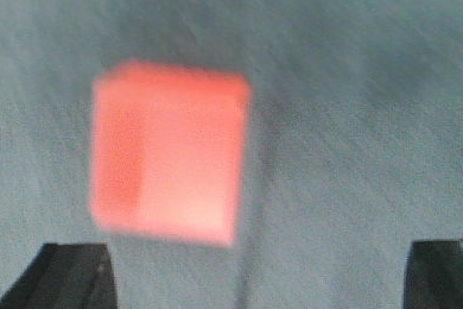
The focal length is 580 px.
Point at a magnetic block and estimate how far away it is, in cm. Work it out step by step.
Position in the image: (170, 123)
Edge pixels: (92, 144), (241, 160)
Size in pixels = √((241 - 92)² + (160 - 144)²) = 150 px
Real size ≈ 3.8 cm
Depth = focal length · real size / size in pixels = 580 · 3.8 / 150 = 14.7 cm
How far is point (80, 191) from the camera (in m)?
0.18
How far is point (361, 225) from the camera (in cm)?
17.5
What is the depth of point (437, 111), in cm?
16.6
